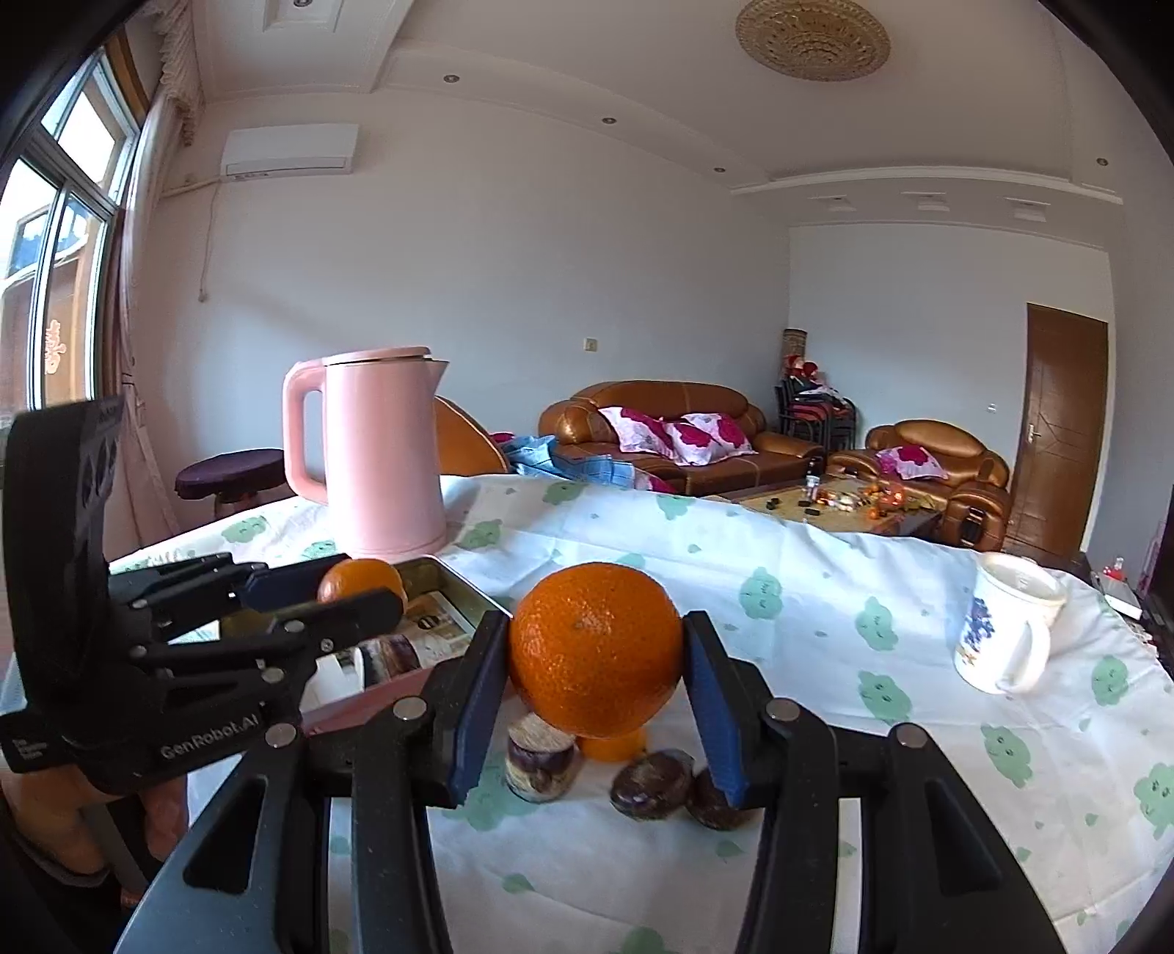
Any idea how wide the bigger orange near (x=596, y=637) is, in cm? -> 4.3
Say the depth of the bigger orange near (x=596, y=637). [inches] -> 4.0
